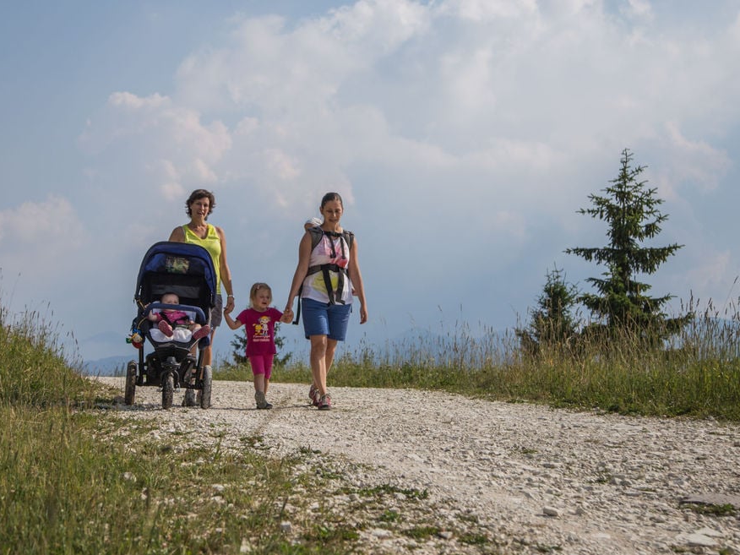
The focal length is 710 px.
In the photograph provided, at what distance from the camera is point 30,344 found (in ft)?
28.2

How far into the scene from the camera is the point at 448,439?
21.1 ft

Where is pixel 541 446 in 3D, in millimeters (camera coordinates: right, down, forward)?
(1489, 1476, 6279)

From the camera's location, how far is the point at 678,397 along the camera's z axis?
8.72m

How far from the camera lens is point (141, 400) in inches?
335

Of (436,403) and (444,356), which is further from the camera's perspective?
(444,356)

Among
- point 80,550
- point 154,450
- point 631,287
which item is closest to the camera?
point 80,550

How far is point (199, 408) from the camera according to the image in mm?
7908

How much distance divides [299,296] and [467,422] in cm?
241

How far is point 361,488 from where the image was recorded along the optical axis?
436 centimetres

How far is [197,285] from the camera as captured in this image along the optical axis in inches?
323

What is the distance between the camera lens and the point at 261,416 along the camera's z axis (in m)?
7.47

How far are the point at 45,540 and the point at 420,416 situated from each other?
221 inches

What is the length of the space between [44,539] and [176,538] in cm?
58

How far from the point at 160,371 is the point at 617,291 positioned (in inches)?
829

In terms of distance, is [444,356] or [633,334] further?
[444,356]

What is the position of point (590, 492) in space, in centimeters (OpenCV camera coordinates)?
(146, 143, 479)

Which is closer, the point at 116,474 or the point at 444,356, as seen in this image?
the point at 116,474

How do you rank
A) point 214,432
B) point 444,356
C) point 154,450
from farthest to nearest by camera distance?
point 444,356
point 214,432
point 154,450

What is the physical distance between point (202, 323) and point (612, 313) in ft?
64.8

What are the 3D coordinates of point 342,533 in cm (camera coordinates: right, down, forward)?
(-14, 127, 352)

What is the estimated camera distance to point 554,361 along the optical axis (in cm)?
1151

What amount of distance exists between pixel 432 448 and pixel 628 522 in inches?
80.0
